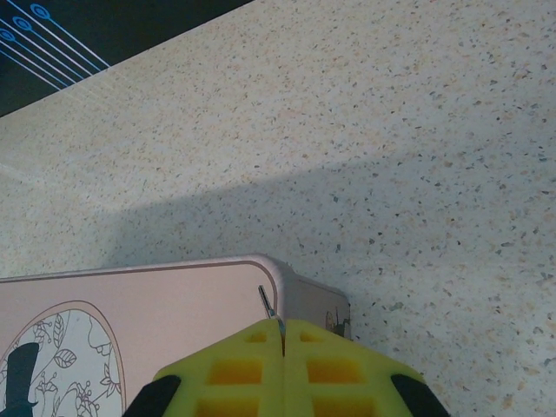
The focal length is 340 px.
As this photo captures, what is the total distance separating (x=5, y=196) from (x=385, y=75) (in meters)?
0.502

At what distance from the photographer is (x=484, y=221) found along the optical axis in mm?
173

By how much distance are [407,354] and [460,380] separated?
2.5 centimetres

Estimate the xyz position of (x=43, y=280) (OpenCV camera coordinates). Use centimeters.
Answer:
(-13.1, 3.8, 18.8)

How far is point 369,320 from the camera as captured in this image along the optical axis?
0.604 feet

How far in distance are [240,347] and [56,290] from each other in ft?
0.504

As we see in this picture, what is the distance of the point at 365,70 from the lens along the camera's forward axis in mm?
239

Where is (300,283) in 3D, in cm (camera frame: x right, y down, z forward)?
(0.8, 2.8, 13.1)

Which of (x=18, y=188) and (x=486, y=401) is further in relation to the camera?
(x=18, y=188)

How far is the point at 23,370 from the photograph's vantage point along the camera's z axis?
17.6 centimetres

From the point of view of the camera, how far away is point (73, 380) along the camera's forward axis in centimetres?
15.8

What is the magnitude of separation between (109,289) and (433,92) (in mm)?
214

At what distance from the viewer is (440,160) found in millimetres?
193

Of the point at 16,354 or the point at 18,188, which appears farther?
the point at 18,188

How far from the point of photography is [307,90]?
259 mm

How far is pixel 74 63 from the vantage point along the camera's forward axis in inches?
17.01

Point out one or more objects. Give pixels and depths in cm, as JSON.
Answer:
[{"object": "key", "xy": [268, 302], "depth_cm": 11.8}]
